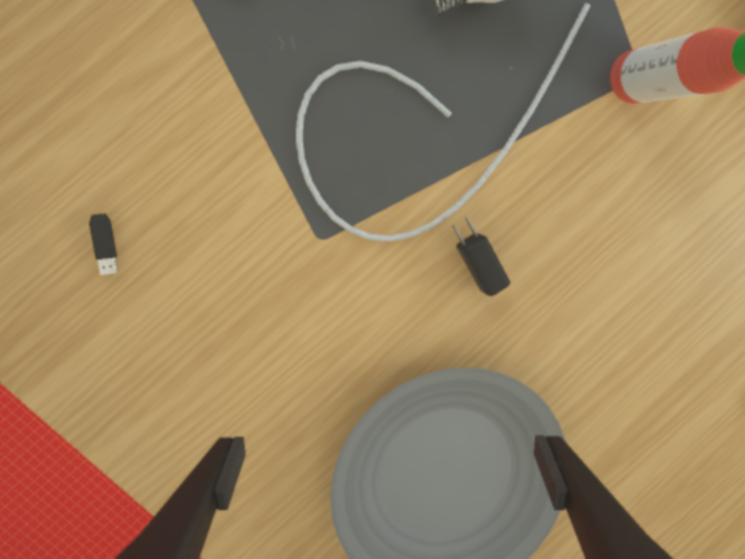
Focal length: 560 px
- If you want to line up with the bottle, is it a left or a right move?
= right
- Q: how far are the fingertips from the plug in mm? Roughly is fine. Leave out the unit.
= 340
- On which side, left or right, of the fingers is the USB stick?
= left
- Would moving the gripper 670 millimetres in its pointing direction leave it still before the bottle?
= No
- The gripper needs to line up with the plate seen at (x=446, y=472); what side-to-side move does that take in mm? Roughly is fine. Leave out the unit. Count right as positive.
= +60
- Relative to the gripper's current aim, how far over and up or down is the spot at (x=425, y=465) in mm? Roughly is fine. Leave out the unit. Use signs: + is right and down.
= +40, +268
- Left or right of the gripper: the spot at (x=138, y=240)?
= left
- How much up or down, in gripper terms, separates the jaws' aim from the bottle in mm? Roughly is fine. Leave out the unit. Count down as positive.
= -76
